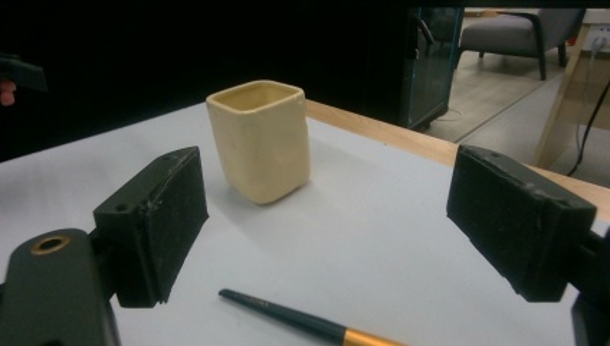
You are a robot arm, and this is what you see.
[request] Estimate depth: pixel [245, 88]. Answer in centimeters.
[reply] 35.4 cm
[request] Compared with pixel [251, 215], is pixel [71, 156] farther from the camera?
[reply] yes
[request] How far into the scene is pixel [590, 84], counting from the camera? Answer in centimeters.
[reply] 115.0 cm
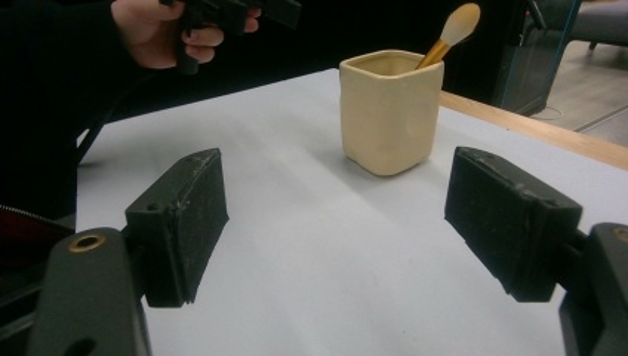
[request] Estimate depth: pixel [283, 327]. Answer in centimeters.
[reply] 21.2 cm
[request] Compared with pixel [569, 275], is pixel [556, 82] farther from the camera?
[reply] yes
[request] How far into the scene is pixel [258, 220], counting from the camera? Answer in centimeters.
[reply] 30.5 cm
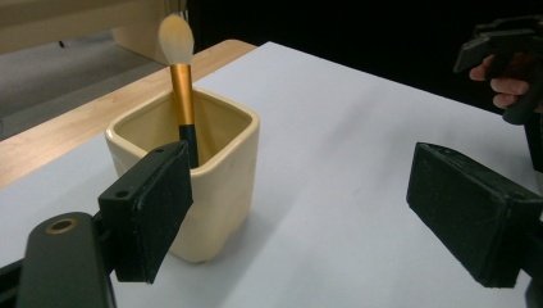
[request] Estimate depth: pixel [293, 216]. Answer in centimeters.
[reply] 28.0 cm
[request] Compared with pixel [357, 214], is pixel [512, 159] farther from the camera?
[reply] yes
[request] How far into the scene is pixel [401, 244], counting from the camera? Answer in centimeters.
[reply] 27.0 cm
